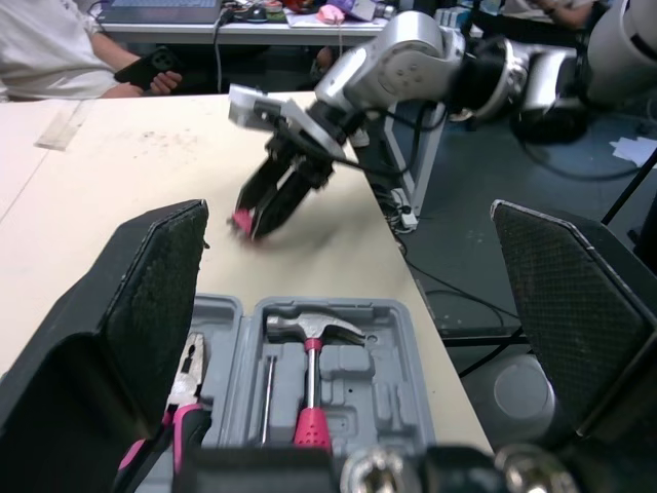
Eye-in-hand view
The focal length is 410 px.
Q1. what's the real distance the point at (257,320) to the point at (634,72)
In centimeters, please.
A1. 32.0

Q2. what's the real distance the point at (375,323) to the point at (547,257)
In centimeters, please.
A2. 25.4

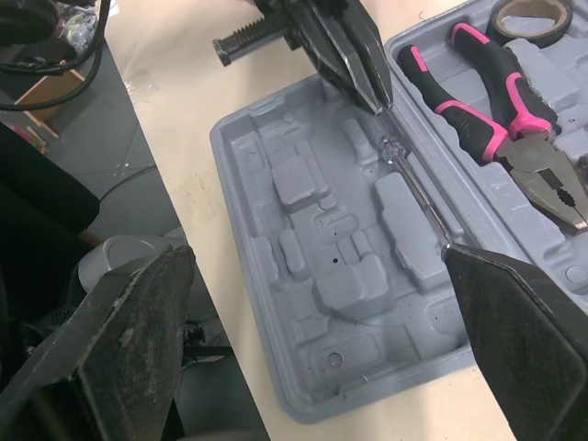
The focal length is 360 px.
Q3. what's the real distance the point at (177,131) to the point at (338,265)
In centimeters, please.
A3. 19.8

Q4. what's the real distance the point at (117,276) to the point at (167,378)
In centimeters, please.
A4. 2.4

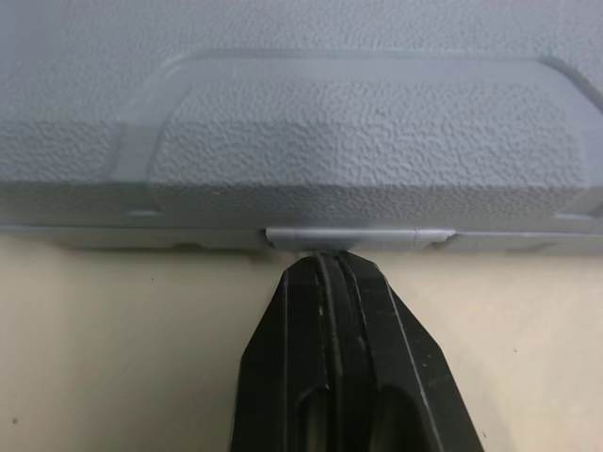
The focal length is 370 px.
Q5. what's the real distance the point at (60,224) to the point at (395,169)
In centimeters, please.
A5. 7.3

Q6. what's the real distance the point at (154,148) to the point at (479,366)
In centimeters, please.
A6. 9.9

